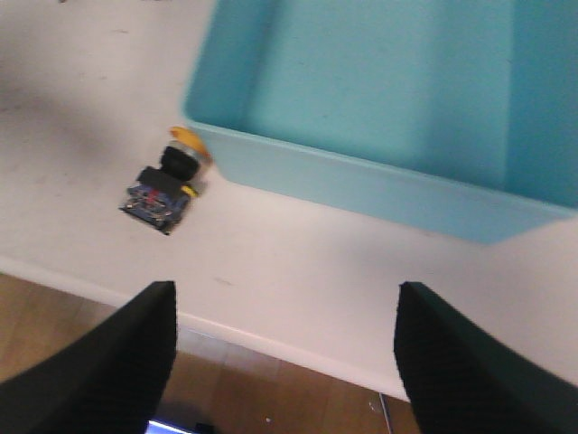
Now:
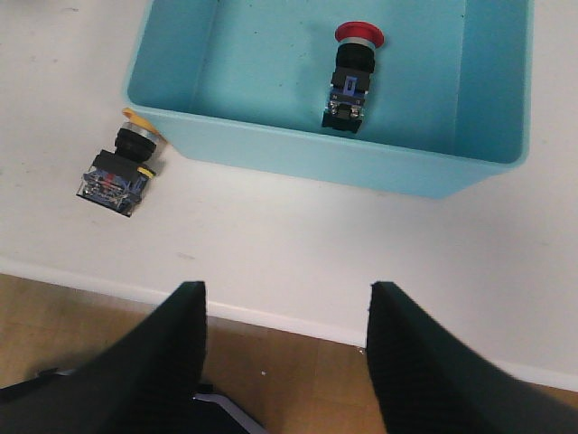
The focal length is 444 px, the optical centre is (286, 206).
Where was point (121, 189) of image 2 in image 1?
[164, 206]
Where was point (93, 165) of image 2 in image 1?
[138, 179]
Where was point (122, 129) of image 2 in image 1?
[168, 147]
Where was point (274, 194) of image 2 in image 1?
[314, 223]
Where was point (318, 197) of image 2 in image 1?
[359, 228]
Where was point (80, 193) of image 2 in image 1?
[123, 207]
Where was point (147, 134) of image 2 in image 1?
[193, 153]
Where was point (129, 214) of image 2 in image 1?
[168, 233]
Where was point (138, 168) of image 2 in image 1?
[182, 187]
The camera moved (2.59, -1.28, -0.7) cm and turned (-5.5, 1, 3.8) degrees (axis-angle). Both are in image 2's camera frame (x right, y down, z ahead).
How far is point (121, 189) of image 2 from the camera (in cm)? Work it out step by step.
Same point in image 1: (164, 206)
Lens distortion: small
Without the rotation = (164, 206) rotated by (5.5, -1, -3.8) degrees = (154, 172)
Parallax in x = 154 − 121 = 33 px
Pixels from centre = 154 − 286 = -132 px
Depth = (focal length × move right − pixels from centre × move ahead) ÷ parallax = (444 × 2.59 − (-132) × (-0.7)) ÷ 33 = (1149.96 − 92.4) ÷ 33 = 1057.56 ÷ 33 = 32.0 cm
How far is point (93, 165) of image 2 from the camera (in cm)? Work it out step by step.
Same point in image 1: (138, 179)
Lens distortion: small
Without the rotation = (138, 179) rotated by (5.5, -1, -3.8) degrees = (125, 146)
Parallax in x = 125 − 93 = 32 px
Pixels from centre = 125 − 286 = -161 px
Depth = (focal length × move right − pixels from centre × move ahead) ÷ parallax = (444 × 2.59 − (-161) × (-0.7)) ÷ 32 = (1149.96 − 112.7) ÷ 32 = 1037.26 ÷ 32 = 32.4 cm
